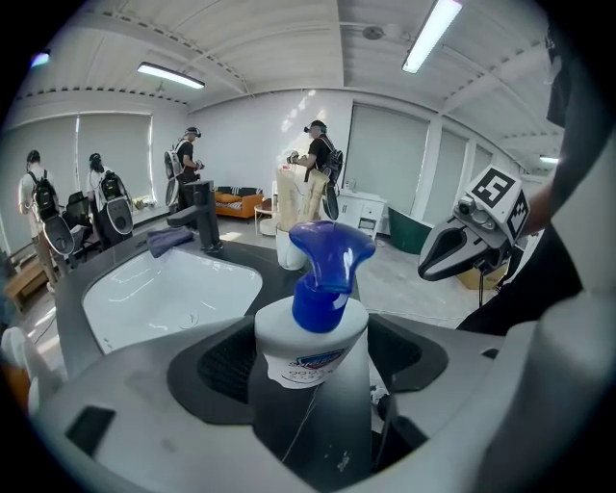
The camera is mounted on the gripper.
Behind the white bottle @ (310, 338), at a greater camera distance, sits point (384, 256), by 197.6 cm.
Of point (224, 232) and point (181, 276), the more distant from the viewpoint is point (224, 232).
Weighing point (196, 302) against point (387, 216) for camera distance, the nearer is point (196, 302).
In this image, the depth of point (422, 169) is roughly 218.6 cm.
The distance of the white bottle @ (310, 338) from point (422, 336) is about 5.0 cm.
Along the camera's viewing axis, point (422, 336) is 4.5 cm out.
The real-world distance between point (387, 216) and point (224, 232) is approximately 295.4 cm.
